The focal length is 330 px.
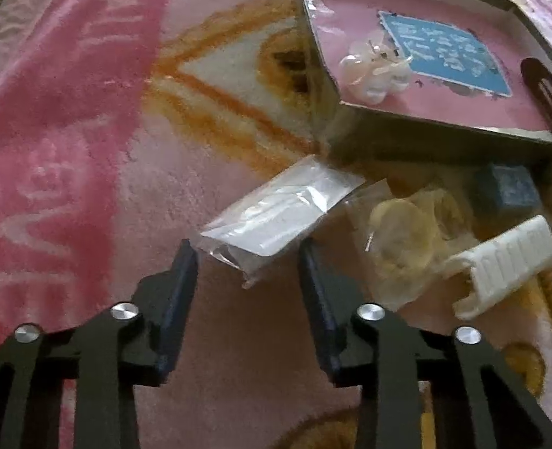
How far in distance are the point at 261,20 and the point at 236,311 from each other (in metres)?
0.20

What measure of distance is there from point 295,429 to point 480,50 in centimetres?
32.9

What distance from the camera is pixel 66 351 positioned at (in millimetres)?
66

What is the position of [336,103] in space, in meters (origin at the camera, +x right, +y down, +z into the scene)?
(0.028, -0.053, 0.139)

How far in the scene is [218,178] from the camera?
0.515ft

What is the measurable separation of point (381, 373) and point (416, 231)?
0.09 meters

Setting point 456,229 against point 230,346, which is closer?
point 230,346

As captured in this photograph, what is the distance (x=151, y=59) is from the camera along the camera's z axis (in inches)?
7.17

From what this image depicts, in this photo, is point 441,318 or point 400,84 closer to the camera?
point 441,318

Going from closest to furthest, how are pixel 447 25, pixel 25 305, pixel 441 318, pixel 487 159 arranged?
pixel 25 305
pixel 441 318
pixel 487 159
pixel 447 25

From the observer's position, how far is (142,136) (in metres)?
0.16

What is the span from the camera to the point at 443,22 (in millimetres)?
251

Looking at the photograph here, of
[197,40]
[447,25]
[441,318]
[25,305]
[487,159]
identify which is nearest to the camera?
[25,305]

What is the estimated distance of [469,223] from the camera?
0.551ft

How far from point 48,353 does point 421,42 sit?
299 mm

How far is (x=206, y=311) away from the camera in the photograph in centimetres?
13.1

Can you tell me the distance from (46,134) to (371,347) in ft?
0.62

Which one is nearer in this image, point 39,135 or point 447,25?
point 39,135

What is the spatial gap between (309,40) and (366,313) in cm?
15.2

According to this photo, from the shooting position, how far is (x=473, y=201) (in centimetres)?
17.5

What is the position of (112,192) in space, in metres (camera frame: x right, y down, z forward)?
(-0.078, -0.013, 0.145)

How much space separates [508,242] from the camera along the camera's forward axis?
12.7cm

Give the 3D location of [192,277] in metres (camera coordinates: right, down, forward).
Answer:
(-0.027, 0.018, 0.107)
